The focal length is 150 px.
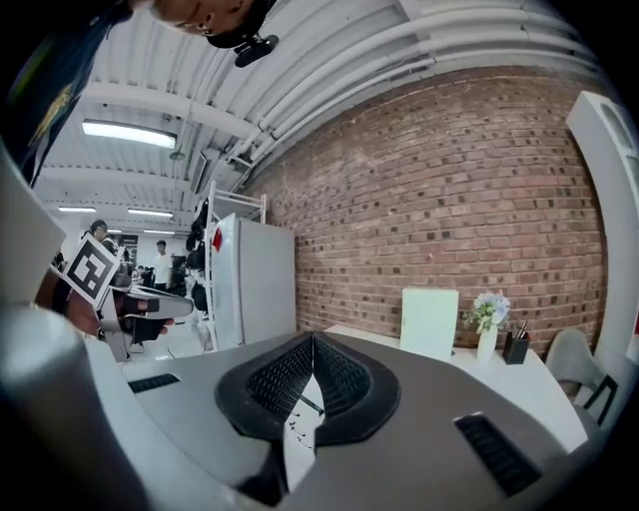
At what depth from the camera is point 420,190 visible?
71.5 centimetres

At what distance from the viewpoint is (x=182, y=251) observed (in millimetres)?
4572

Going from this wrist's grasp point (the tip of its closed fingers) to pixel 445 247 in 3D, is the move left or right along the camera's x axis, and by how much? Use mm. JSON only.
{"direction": "right", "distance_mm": 661}

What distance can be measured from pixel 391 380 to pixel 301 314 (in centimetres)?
135.7

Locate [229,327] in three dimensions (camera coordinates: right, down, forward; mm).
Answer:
(-624, 507, 914)

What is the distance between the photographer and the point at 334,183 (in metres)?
1.101

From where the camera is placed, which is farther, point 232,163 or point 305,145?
point 232,163

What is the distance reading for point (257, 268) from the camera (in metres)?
0.995

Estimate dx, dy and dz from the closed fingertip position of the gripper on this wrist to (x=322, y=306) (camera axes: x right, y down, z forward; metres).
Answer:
(0.045, 0.349, 1.043)

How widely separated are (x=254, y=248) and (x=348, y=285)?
69.6 centimetres

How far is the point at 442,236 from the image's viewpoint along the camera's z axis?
65.0cm

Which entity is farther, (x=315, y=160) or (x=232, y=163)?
(x=232, y=163)

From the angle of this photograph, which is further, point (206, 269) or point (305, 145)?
point (305, 145)

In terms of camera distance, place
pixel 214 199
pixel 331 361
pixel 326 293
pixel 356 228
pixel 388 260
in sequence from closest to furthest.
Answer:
pixel 331 361 < pixel 388 260 < pixel 356 228 < pixel 326 293 < pixel 214 199

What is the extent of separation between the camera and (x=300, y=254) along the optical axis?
4.371 ft

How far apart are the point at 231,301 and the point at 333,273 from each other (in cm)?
72.5

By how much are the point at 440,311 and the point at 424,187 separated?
0.654m

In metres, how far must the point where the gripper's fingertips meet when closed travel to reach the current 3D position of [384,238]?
0.869

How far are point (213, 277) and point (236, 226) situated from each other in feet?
1.913

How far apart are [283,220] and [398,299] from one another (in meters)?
1.261

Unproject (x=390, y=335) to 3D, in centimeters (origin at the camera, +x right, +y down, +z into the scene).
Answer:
(43.9, 48.5, 80.2)

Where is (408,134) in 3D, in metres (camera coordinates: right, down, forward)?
(0.579, -0.777, 0.726)

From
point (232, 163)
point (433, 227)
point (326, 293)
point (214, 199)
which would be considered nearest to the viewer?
point (433, 227)

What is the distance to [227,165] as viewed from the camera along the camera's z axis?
171.4cm

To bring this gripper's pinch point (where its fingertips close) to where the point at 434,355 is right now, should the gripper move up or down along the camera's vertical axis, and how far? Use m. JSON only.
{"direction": "down", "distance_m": 0.410}

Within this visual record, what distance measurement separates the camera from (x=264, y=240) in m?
1.046

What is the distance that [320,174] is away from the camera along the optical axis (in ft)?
3.919
